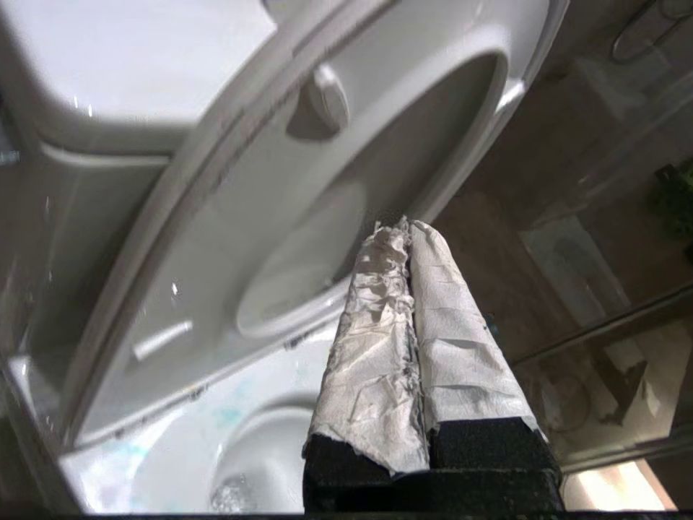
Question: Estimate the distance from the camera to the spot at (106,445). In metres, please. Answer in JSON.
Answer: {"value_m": 0.426}

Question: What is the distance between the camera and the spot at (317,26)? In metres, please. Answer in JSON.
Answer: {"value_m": 0.219}

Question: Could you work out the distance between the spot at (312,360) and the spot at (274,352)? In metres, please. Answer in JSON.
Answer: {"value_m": 0.053}

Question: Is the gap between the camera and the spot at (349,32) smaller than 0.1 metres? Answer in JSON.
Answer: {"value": false}

